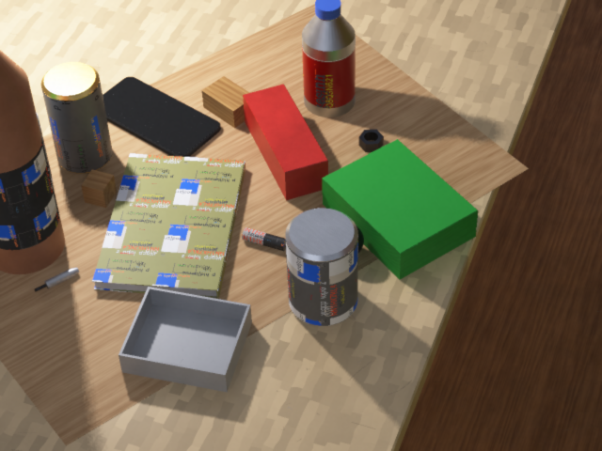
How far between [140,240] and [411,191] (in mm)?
305

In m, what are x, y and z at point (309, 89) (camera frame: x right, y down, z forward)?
(0.011, -0.164, 1.617)

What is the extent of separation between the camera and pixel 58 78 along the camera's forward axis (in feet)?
4.958

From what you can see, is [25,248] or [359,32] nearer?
[25,248]

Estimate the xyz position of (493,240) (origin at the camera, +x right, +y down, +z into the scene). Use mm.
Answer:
(337, 26, 2344)

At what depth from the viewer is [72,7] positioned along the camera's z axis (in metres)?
1.801

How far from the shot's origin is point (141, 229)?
1494 mm

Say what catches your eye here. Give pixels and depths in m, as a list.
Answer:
- tray [186, 339]: 1.399 m
- bottle [328, 61]: 1.571 m

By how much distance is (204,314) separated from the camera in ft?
4.665

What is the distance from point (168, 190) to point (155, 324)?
0.190 meters

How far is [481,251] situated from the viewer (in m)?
2.326

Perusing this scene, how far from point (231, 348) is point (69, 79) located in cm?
36.9

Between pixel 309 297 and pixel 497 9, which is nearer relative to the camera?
pixel 309 297

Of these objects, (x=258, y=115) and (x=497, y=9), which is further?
(x=497, y=9)

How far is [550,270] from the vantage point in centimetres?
229.2

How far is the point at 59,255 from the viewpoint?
1.489 metres

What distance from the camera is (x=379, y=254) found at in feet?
4.804

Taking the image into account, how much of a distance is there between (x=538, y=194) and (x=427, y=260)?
1.004 m
